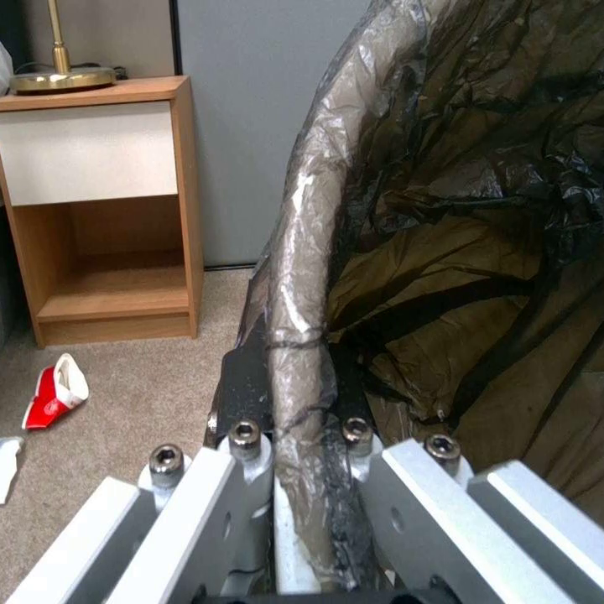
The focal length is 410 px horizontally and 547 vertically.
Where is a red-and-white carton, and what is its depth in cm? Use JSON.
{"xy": [54, 393], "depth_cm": 84.3}
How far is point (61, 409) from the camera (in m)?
0.823
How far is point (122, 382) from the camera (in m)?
0.897
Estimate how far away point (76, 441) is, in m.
0.769
